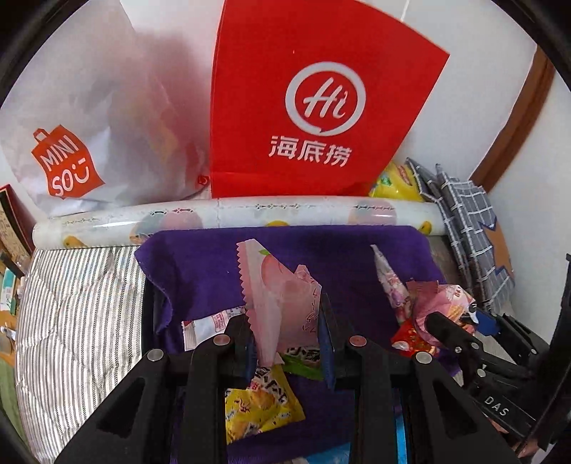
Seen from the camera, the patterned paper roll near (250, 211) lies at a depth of 22.0 centimetres.
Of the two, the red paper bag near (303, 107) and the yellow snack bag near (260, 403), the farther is the red paper bag.
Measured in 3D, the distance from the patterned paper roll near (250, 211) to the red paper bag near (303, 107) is 12.0 centimetres.
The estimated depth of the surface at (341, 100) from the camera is 18.5 centimetres.
